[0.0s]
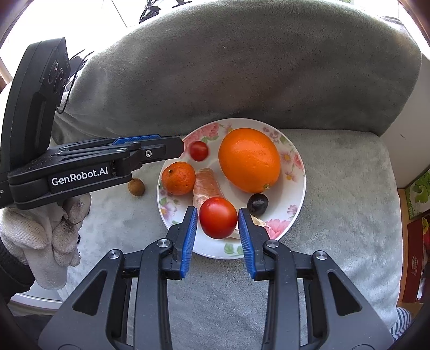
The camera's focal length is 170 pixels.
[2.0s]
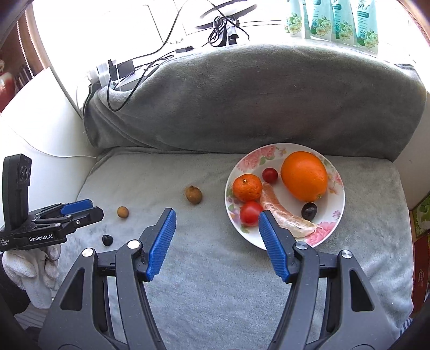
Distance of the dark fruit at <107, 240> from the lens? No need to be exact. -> 25 centimetres.
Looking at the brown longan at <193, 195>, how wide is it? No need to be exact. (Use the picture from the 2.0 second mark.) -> 3 centimetres.
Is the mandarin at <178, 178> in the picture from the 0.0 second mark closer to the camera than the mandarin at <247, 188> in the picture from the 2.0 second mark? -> Yes.
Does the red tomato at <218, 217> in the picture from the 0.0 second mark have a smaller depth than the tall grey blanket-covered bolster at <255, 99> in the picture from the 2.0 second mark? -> Yes.
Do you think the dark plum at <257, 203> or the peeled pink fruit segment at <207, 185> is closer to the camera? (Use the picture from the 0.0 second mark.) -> The dark plum.
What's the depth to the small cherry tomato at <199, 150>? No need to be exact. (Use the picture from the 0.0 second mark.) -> 20 centimetres.
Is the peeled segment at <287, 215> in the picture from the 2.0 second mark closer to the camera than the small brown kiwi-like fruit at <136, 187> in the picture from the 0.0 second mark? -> Yes.
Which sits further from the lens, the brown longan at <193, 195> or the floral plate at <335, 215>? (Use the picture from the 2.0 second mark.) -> The brown longan.
